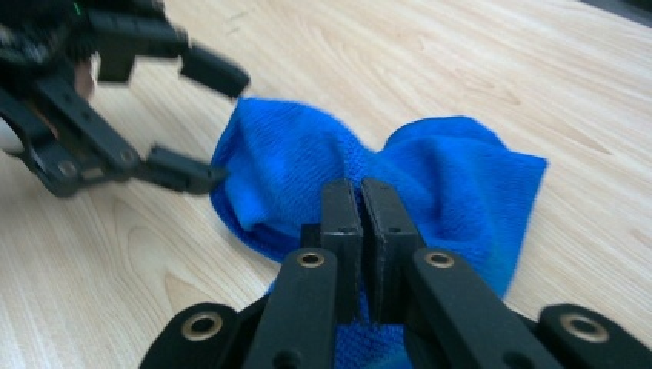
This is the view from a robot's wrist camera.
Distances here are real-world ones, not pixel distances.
I'd like to know the distance between the point at <495, 172> and the point at <449, 335>. 158 millimeters
How far does the camera sit from the point at <411, 340>? 72 millimeters
Quick check: how far is the point at <197, 126> from the point at <252, 249>? 117 millimeters
camera to the point at <495, 172> distance pls 188 millimeters
How much distance lies between the point at <403, 26> and the point at <252, 140>, point to point? 241 millimeters
Camera distance of the point at <449, 335>? 53 millimeters
how far away is the point at <252, 249> from the camera in this shot 204 millimeters
